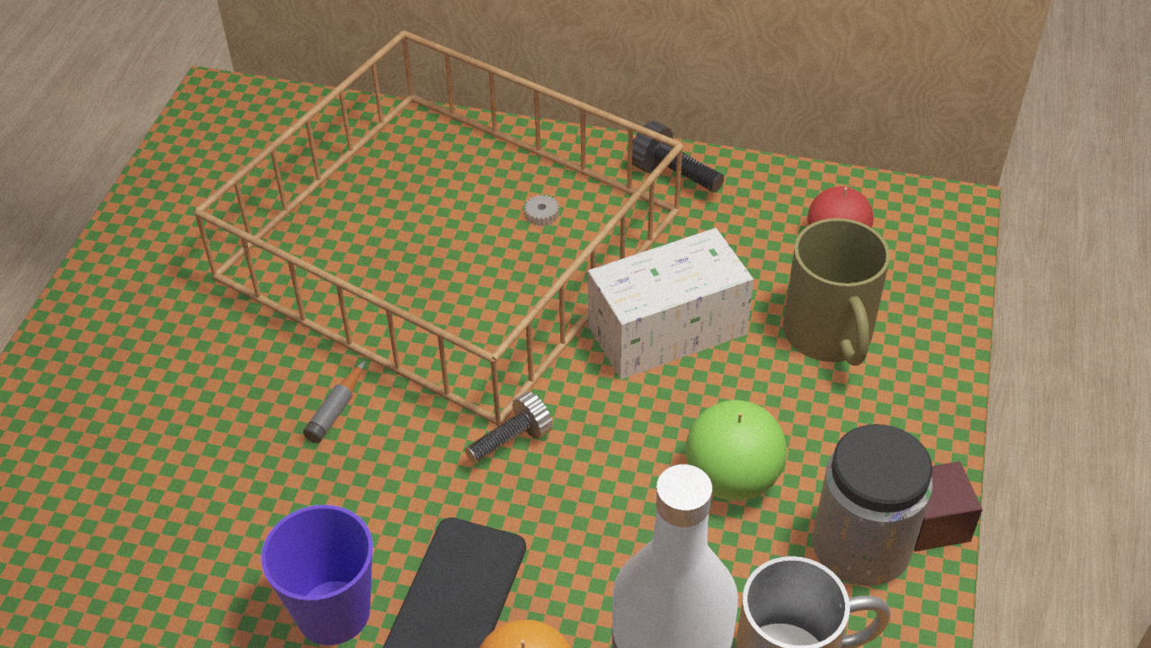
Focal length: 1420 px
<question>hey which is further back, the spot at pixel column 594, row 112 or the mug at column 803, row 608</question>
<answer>spot at pixel column 594, row 112</answer>
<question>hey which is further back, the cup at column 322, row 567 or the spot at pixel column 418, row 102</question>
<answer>spot at pixel column 418, row 102</answer>
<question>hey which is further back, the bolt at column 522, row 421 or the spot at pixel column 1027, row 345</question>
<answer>spot at pixel column 1027, row 345</answer>
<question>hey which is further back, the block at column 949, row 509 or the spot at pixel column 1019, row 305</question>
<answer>spot at pixel column 1019, row 305</answer>
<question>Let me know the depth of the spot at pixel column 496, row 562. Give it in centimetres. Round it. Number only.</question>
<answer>109</answer>
